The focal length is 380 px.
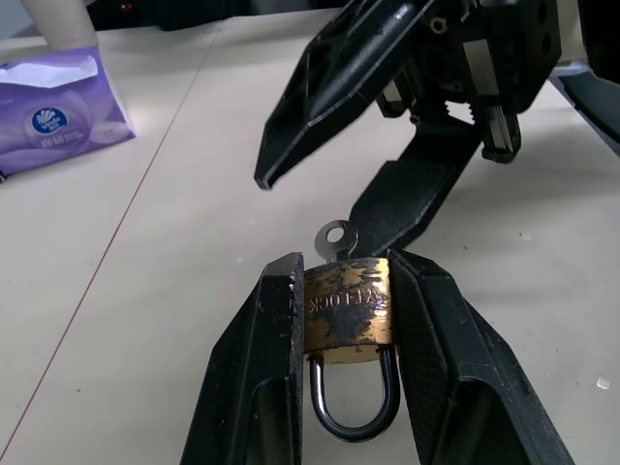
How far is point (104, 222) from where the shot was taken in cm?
29.9

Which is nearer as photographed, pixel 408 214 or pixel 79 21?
pixel 408 214

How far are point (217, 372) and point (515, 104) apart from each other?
0.117 m

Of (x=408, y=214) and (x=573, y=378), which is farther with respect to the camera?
(x=573, y=378)

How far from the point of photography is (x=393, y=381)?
0.083m

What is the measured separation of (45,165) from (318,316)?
1.268ft

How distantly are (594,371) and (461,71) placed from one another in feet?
0.511

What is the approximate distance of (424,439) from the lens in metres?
0.069

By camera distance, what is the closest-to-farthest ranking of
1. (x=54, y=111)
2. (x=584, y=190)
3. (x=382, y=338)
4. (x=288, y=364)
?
(x=288, y=364) → (x=382, y=338) → (x=584, y=190) → (x=54, y=111)

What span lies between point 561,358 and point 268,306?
0.176 meters

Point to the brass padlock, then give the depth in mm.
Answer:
[349,312], 88 mm

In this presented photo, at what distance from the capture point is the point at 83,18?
572 millimetres

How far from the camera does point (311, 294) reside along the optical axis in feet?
0.306

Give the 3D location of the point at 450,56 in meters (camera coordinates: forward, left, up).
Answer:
(0.117, -0.044, 0.056)

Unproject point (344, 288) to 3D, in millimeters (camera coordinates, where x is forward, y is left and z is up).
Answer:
(91, -8, -13)

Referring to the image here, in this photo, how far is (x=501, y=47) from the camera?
10.7cm

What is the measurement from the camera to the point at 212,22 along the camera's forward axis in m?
0.639

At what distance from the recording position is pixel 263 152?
0.094 meters
